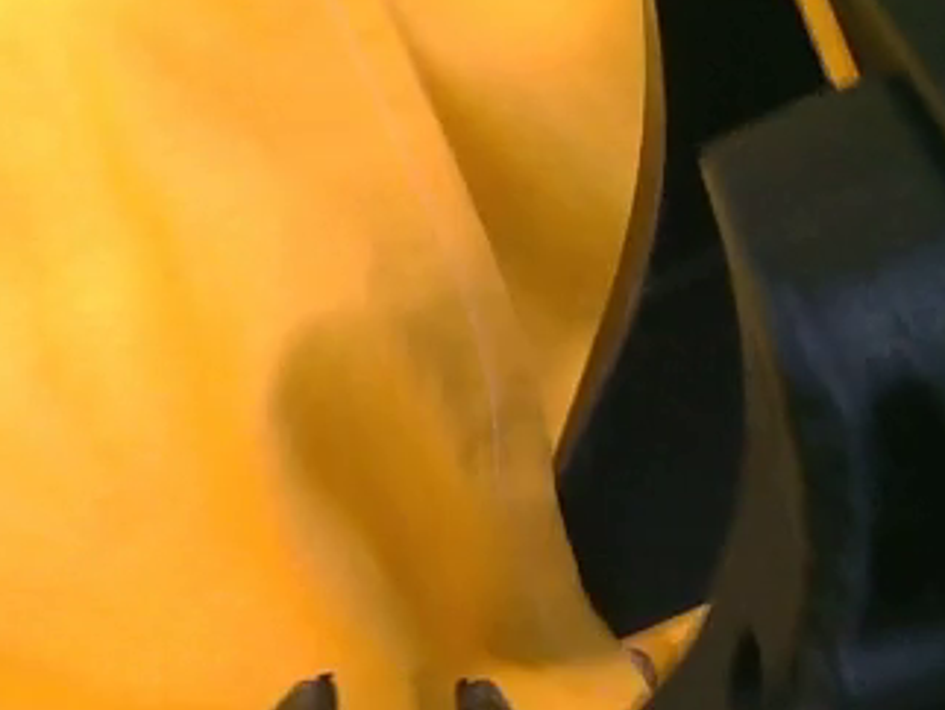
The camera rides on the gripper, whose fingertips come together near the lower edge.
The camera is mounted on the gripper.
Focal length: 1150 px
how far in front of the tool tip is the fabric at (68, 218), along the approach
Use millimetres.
94 mm
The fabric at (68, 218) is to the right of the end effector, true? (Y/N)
N
